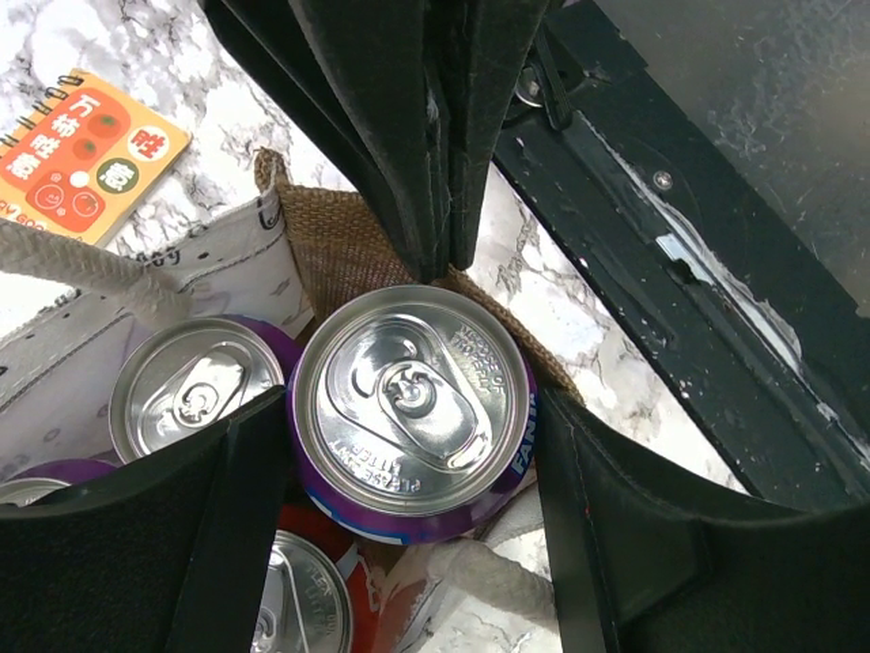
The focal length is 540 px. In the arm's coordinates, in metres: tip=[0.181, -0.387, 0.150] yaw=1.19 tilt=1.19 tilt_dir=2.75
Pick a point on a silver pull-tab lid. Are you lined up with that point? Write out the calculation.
Silver pull-tab lid: pixel (409, 393)
Going straight down, the gripper lands at: (414, 399)
Error right in the image ≈ -0.001 m
Error up in the image ≈ -0.004 m
Image right, in the arm's axes = (cos(yaw), sin(yaw)) = (cos(1.19), sin(1.19)) = (0.372, 0.928)
Image up, in the arm's axes = (-sin(yaw), cos(yaw)) = (-0.928, 0.372)
Move = error right * image right + error up * image up = -0.001 * (0.372, 0.928) + (-0.004) * (-0.928, 0.372) = (0.003, -0.002) m
Goal = tip + move = (0.181, -0.387) + (0.003, -0.002) = (0.184, -0.389) m
Distance to move = sqrt(0.003^2 + (-0.002)^2) = 0.004 m
Lined up (within 0.02 m)? 0.004 < 0.02, so yes
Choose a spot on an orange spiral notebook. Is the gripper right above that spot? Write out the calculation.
Orange spiral notebook: pixel (89, 150)
Going straight down, the gripper lands at: (414, 399)
Error right in the image ≈ -0.187 m
Error up in the image ≈ 0.162 m
Image right, in the arm's axes = (cos(yaw), sin(yaw)) = (cos(1.19), sin(1.19)) = (0.372, 0.928)
Image up, in the arm's axes = (-sin(yaw), cos(yaw)) = (-0.928, 0.372)
Move = error right * image right + error up * image up = -0.187 * (0.372, 0.928) + 0.162 * (-0.928, 0.372) = (-0.220, -0.113) m
Goal = tip + move = (0.181, -0.387) + (-0.220, -0.113) = (-0.039, -0.500) m
Distance to move = sqrt((-0.220)^2 + (-0.113)^2) = 0.247 m
Lined up (within 0.02 m)? 0.247 >= 0.02, so no
